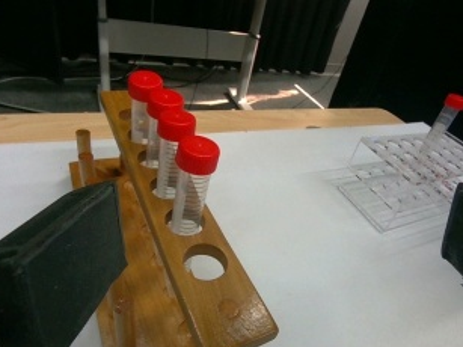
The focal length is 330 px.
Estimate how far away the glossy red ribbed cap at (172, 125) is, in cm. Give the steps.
True span ~ 1.9 cm
Endpoints: (159, 125), (195, 125)
Apparent span = 195 - 159 = 36 px
Depth = focal length * true span / apparent span = 330 * 1.9 / 36 = 17.4 cm
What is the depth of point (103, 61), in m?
1.50
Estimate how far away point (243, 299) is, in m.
0.15
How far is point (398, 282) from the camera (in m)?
0.30
